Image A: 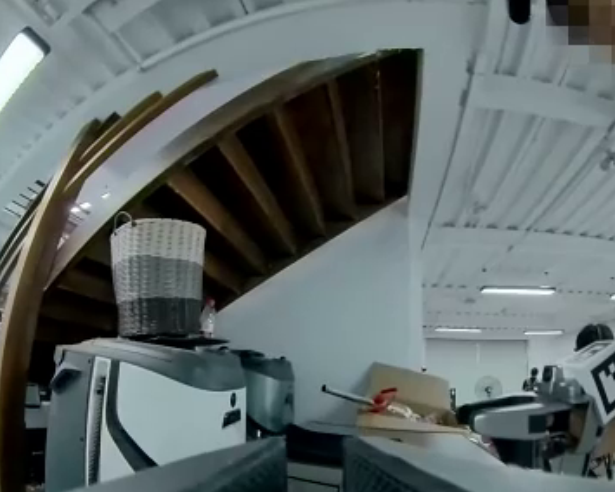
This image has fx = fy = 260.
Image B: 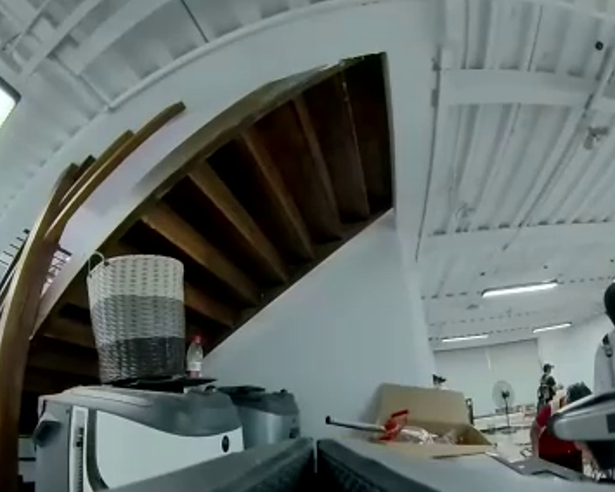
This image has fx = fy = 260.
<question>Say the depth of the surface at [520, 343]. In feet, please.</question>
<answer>14.2 ft</answer>
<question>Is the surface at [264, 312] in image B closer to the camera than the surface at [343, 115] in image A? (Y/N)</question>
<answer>N</answer>
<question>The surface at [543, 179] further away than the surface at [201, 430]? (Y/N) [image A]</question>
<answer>Y</answer>
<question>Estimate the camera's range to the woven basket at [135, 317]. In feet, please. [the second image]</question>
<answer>2.5 ft</answer>
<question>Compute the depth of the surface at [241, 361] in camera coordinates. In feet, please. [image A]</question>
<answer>4.3 ft</answer>
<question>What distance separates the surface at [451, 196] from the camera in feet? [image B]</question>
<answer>7.3 ft</answer>
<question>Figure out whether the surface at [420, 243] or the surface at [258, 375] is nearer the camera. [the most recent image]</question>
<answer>The surface at [258, 375]</answer>
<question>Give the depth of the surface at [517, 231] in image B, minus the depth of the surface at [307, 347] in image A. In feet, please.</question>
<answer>2.3 ft</answer>
